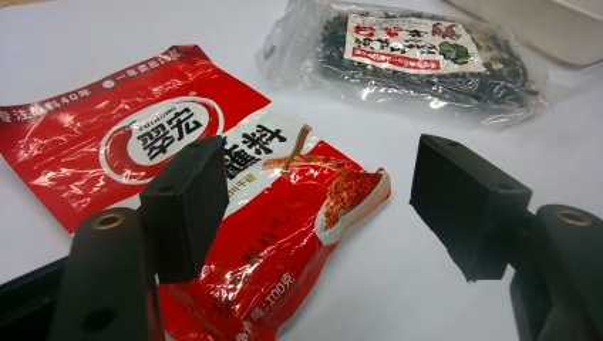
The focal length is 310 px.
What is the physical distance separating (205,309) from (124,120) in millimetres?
150

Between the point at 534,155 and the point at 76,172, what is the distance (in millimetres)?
321

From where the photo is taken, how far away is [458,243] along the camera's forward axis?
86 millimetres

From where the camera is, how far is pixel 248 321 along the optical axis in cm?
12.4

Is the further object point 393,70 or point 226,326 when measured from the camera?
point 393,70

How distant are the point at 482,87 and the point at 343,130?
125mm

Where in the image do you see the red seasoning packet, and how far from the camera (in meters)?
(273, 222), 0.155 meters

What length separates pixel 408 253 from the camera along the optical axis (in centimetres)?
17.6

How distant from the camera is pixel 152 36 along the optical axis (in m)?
0.299

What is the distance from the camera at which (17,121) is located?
189 mm

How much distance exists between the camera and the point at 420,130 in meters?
0.246

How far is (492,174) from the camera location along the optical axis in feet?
0.263

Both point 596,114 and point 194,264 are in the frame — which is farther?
point 596,114

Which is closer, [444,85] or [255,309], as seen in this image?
[255,309]

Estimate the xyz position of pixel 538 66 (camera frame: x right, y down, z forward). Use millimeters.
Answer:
(240, -107, 310)

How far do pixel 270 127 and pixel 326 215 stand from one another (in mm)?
90

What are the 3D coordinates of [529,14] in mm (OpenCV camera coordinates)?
(251, -172, 336)

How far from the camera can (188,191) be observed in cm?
7.7
